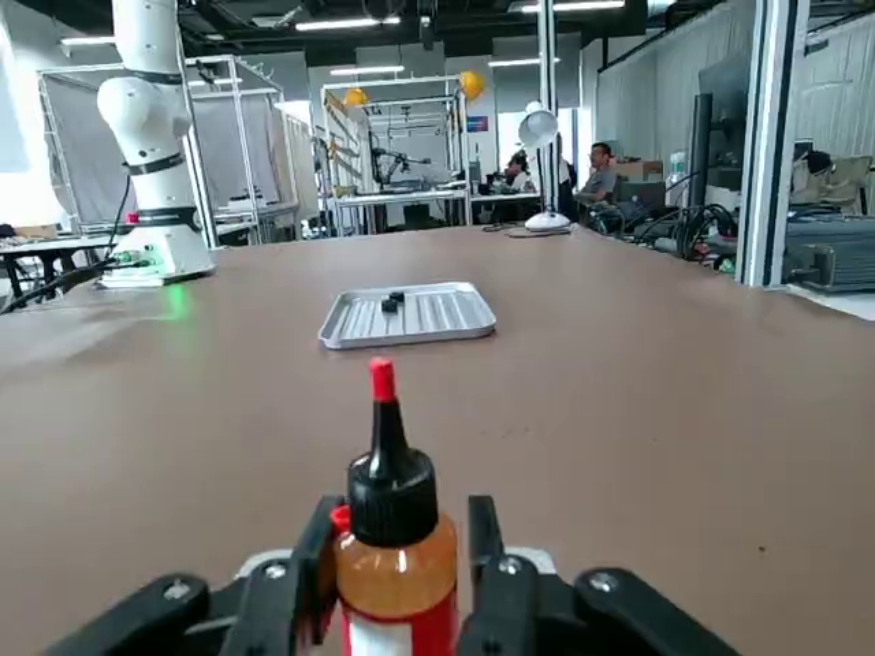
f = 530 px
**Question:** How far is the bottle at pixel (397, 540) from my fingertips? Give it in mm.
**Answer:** 35 millimeters

